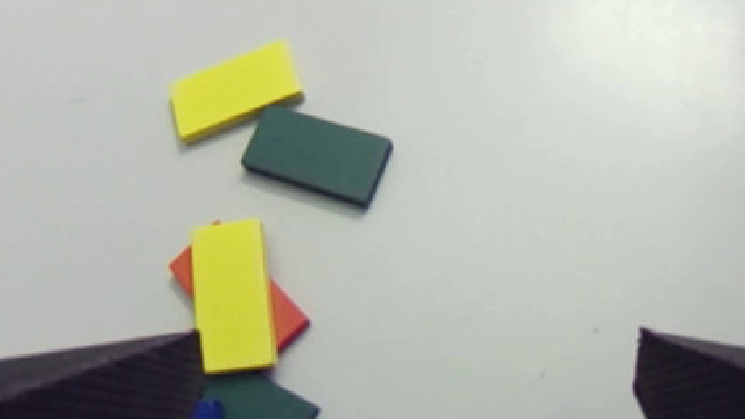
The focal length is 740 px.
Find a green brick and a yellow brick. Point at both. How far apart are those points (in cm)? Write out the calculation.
Green brick: pixel (306, 151), depth ≈ 21.7 cm
Yellow brick: pixel (256, 81), depth ≈ 22.8 cm
Offset in the image plane ≈ 2.8 cm
Depth offset = 22.8 − 21.7 = 1.1 cm
Straight-line distance = √(offset in the image plane² + depth offset²) = √(2.8² + 1.1²) = 3.0 cm
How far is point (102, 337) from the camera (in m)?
0.205
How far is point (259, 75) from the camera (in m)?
0.229
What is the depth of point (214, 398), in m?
0.190
